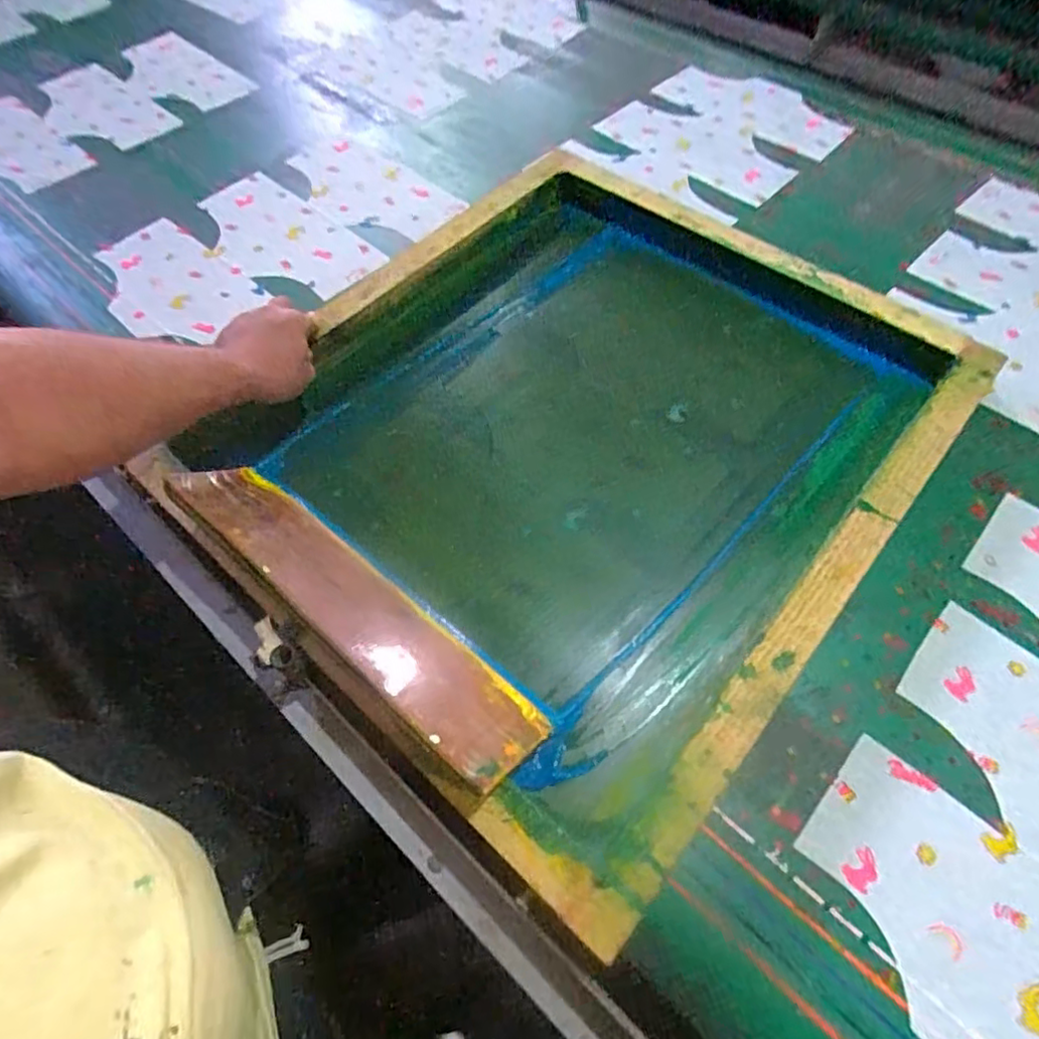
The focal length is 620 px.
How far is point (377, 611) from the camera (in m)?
0.508
